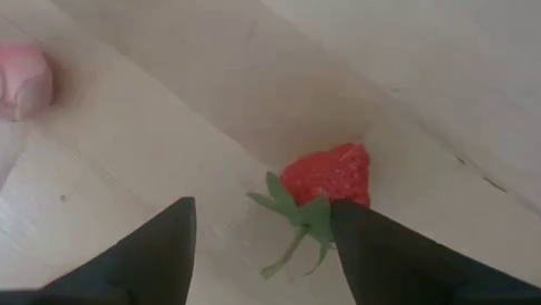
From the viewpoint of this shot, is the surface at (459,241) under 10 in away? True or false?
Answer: true
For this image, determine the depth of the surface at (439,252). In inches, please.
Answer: 2.8 in
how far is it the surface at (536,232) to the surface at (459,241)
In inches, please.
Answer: 0.9 in
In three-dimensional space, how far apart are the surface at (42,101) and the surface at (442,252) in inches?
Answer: 5.8 in
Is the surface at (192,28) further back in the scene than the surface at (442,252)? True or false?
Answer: true
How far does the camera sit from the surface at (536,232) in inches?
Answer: 5.1 in
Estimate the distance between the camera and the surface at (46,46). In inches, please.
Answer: 5.4 in
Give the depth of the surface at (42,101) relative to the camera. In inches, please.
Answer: 5.4 in
